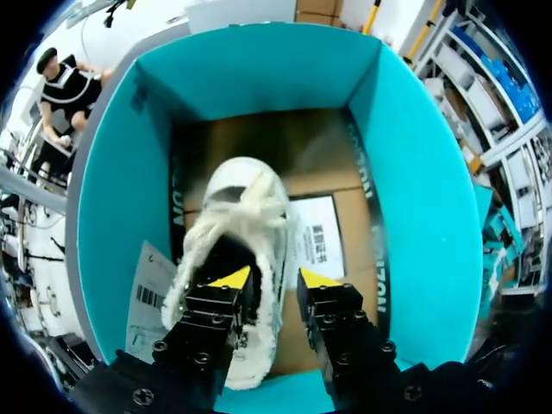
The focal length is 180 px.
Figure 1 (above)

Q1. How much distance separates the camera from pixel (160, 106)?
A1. Around 17.0 centimeters.

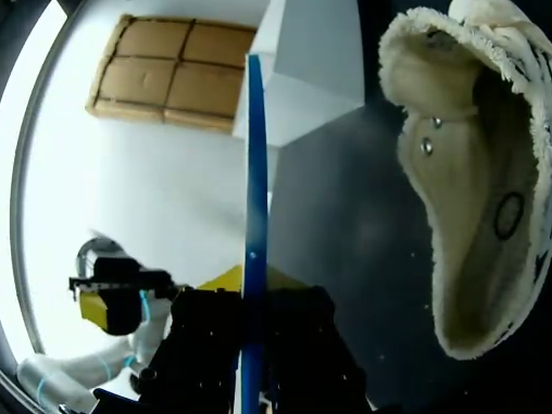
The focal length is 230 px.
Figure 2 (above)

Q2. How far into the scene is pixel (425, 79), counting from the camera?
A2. Around 8.1 centimeters.

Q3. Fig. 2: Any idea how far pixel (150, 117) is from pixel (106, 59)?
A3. Around 57.3 centimeters.

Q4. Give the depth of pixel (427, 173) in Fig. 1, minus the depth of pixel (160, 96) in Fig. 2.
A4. -101.9 centimeters.

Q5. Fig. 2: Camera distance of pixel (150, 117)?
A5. Around 119.3 centimeters.

